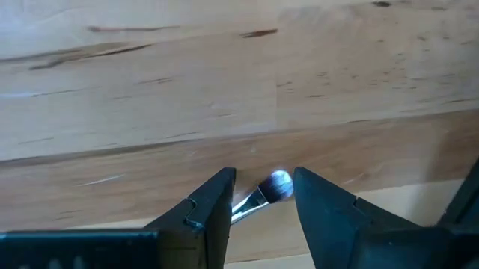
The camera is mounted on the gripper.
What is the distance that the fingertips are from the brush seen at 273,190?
0.8 cm.
